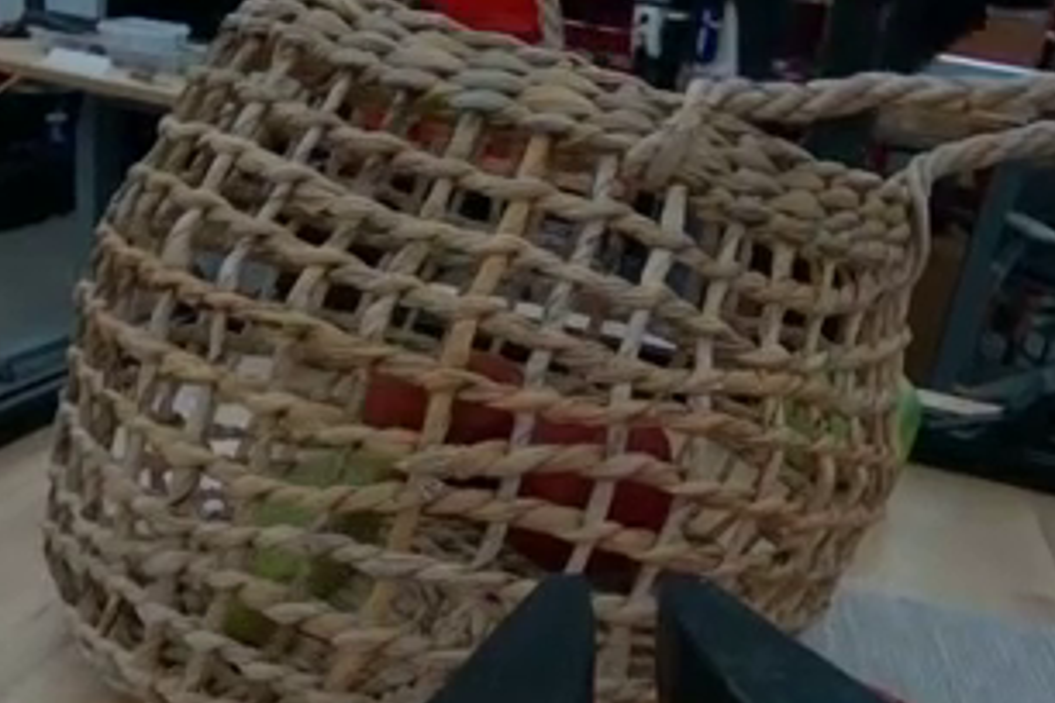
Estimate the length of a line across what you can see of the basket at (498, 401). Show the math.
Physical span ~ 22.9 cm
Opposite edges: (243, 8), (871, 531)
Apparent span = sqrt((871 - 243)**2 + (531 - 8)**2) = 817 px
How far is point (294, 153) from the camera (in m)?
0.284
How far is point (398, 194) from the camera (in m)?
0.281
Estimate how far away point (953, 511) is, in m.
0.672
